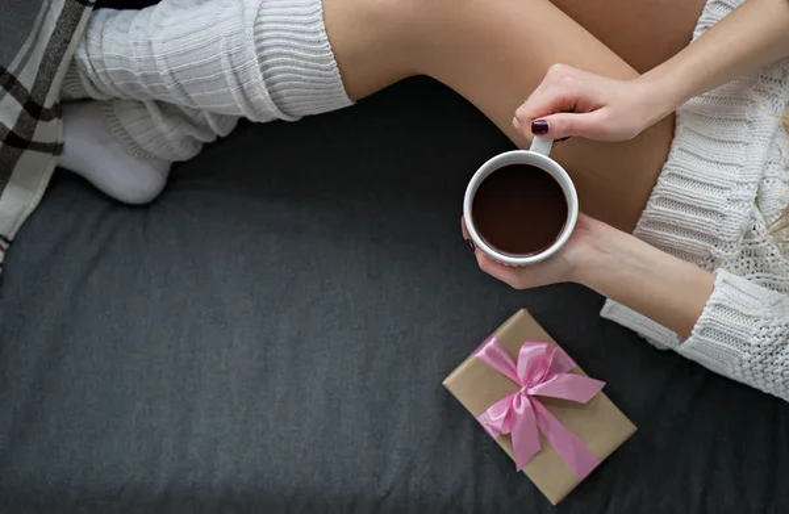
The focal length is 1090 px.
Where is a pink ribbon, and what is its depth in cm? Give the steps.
Pixel: (530, 410)
Endpoints: (493, 337), (580, 479)
Size in pixels = sqrt((580 - 493)^2 + (479 - 337)^2) = 167 px
Actual size: about 15.7 cm
Depth = focal length * actual size / size in pixels = 1090 * 15.7 / 167 = 102.5 cm
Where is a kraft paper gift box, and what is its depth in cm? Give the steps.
Pixel: (533, 402)
Endpoints: (481, 345), (596, 466)
Size in pixels = sqrt((596 - 481)^2 + (466 - 345)^2) = 167 px
Actual size: about 15.8 cm
Depth = focal length * actual size / size in pixels = 1090 * 15.8 / 167 = 103.1 cm
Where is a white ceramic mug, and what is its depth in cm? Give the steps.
Pixel: (541, 163)
Endpoints: (501, 262), (546, 138)
Size in pixels = sqrt((546 - 501)^2 + (262 - 138)^2) = 132 px
Actual size: about 10.2 cm
Depth = focal length * actual size / size in pixels = 1090 * 10.2 / 132 = 84.2 cm
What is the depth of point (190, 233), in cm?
108.3
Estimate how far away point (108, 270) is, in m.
1.070
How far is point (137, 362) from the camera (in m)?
1.050
